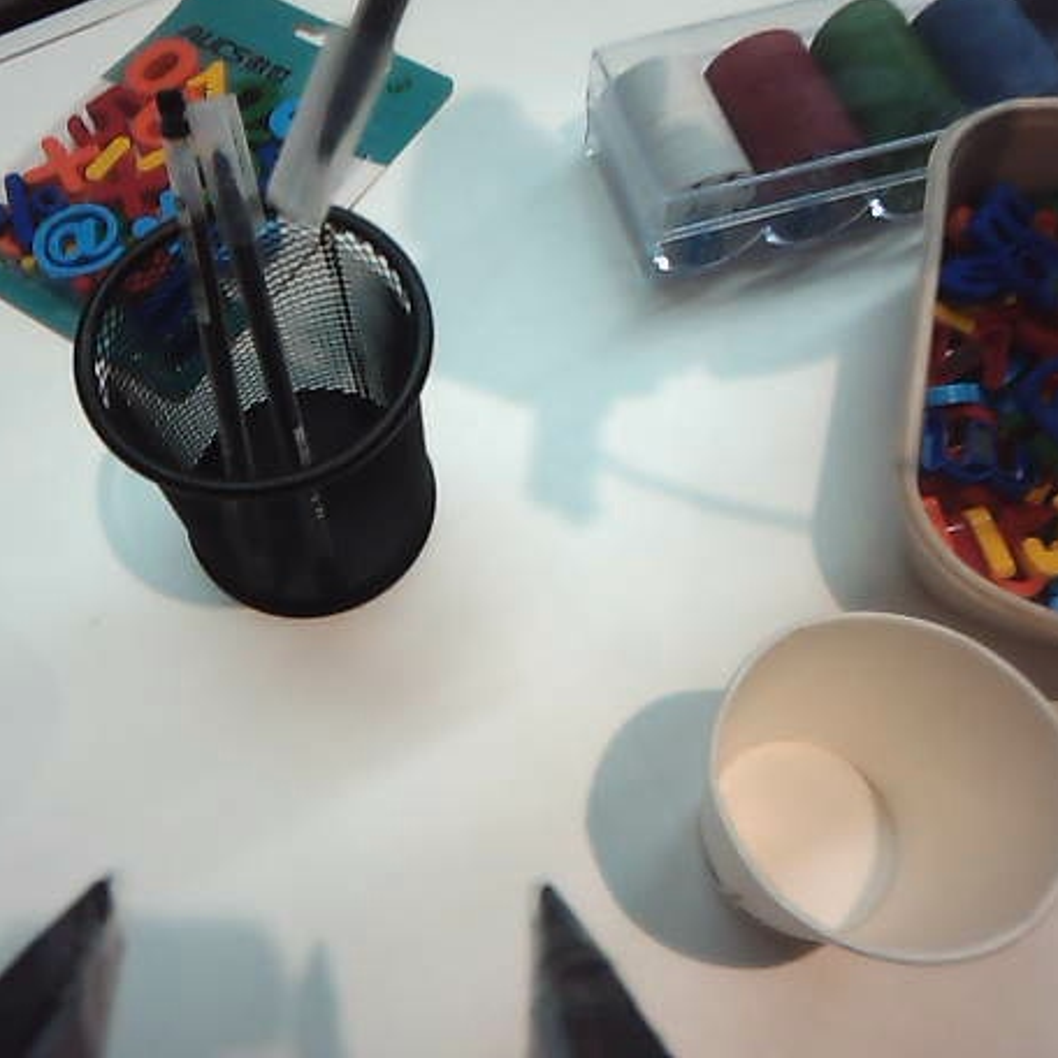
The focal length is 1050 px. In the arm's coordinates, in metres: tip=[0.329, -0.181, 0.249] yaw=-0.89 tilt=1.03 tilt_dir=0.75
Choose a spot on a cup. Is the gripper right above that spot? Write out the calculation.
Cup: pixel (896, 790)
Going straight down, the gripper lands at: (476, 1053)
Gap right in the picture: about 0.116 m
Gap up in the picture: about 0.063 m
Picture right, in the arm's axes = (cos(yaw), sin(yaw)) = (cos(-0.89), sin(-0.89)) = (0.629, -0.777)
Picture up, in the arm's axes = (-sin(yaw), cos(yaw)) = (0.777, 0.629)
Move = gap right * picture right + gap up * picture up = 0.116 * (0.629, -0.777) + 0.063 * (0.777, 0.629) = (0.122, -0.051) m
Goal = tip + move = (0.329, -0.181) + (0.122, -0.051) = (0.451, -0.232) m
Distance to move = sqrt(0.122^2 + (-0.051)^2) = 0.132 m
Lined up (within 0.02 m)? 0.132 >= 0.02, so no
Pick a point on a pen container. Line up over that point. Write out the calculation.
Pen container: pixel (307, 537)
Going straight down, the gripper lands at: (476, 1053)
Gap right in the picture: about -0.046 m
Gap up in the picture: about 0.130 m
Picture right, in the arm's axes = (cos(yaw), sin(yaw)) = (cos(-0.89), sin(-0.89)) = (0.629, -0.777)
Picture up, in the arm's axes = (-sin(yaw), cos(yaw)) = (0.777, 0.629)
Move = gap right * picture right + gap up * picture up = -0.046 * (0.629, -0.777) + 0.130 * (0.777, 0.629) = (0.072, 0.118) m
Goal = tip + move = (0.329, -0.181) + (0.072, 0.118) = (0.401, -0.063) m
Distance to move = sqrt(0.072^2 + 0.118^2) = 0.138 m
Already lined up (within 0.02 m)? 0.138 >= 0.02, so no
